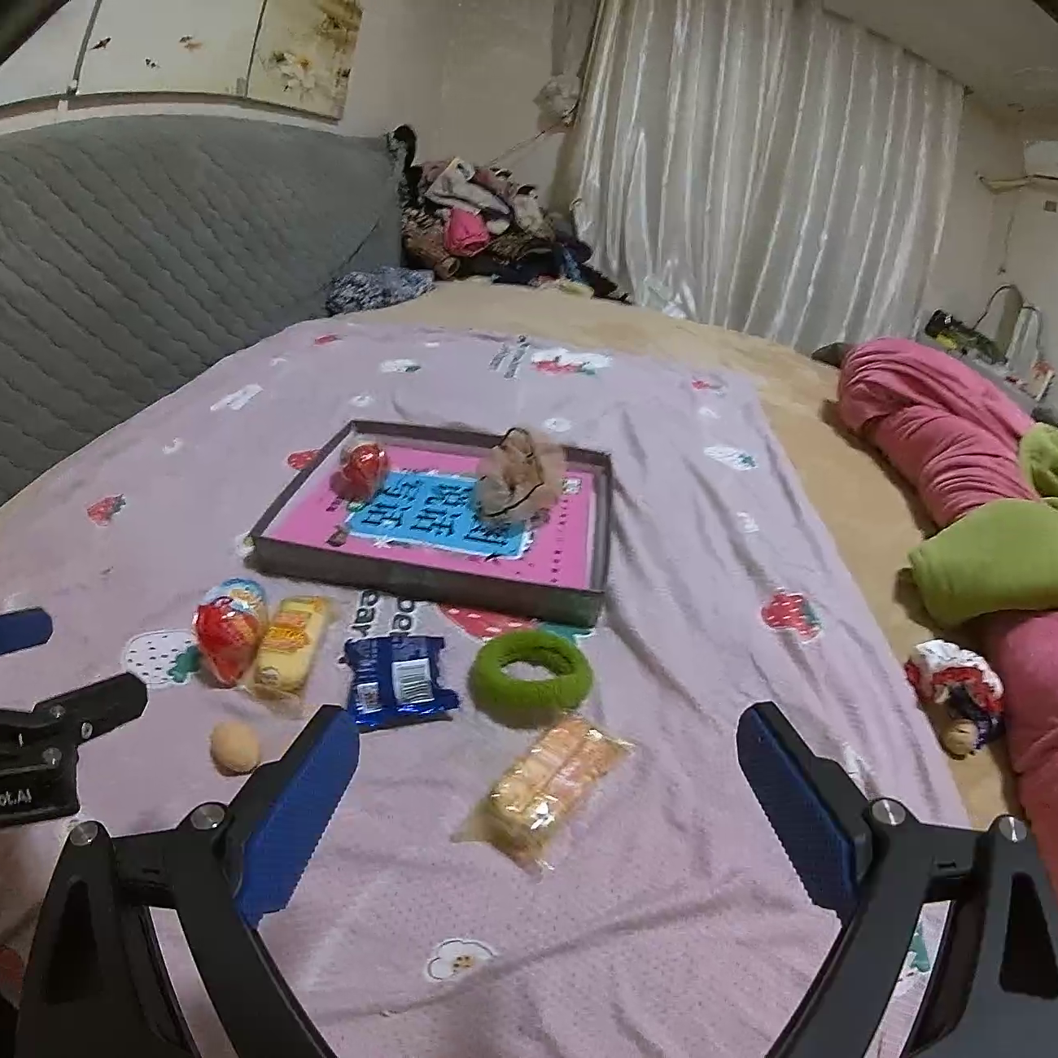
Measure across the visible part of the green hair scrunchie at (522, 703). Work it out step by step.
Physical size ≈ 7.7 cm
Edges: (476, 703), (580, 651)
Size in the image = √((580 − 476)² + (703 − 651)²) = 116 px
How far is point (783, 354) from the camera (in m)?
1.36
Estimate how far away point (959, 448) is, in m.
0.57
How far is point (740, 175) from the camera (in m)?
1.82
